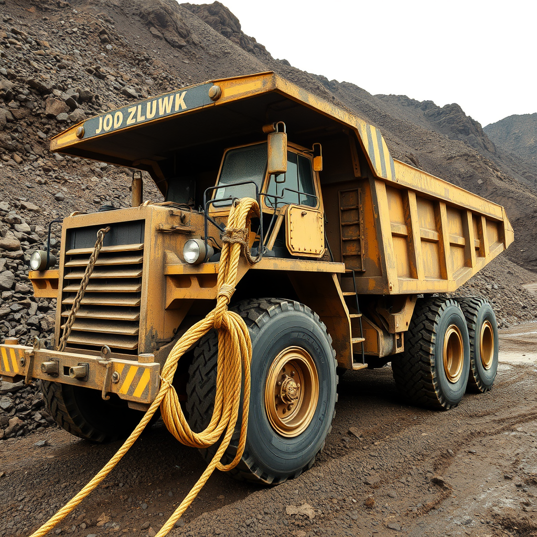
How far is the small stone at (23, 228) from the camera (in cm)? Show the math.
Edge pixels: (13, 225), (30, 229)
True span ≈ 27.5 cm
Span in the image = √((30 - 13)² + (229 - 225)²) = 17 px
Focal length ≈ 460 px
Depth = focal length × true span / span in the image = 460 × 27.5 / 17 = 744.1 cm
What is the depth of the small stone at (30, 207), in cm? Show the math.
Edge pixels: (20, 203), (41, 209)
True span ≈ 38.8 cm
Span in the image = √((41 - 20)² + (209 - 203)²) = 22 px
Depth = focal length × true span / span in the image = 460 × 38.8 / 22 = 811.3 cm
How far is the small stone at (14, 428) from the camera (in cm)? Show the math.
Edge pixels: (5, 437), (23, 421)
True span ≈ 24.3 cm
Span in the image = √((23 - 5)² + (437 - 421)²) = 24 px
Depth = focal length × true span / span in the image = 460 × 24.3 / 24 = 465.8 cm
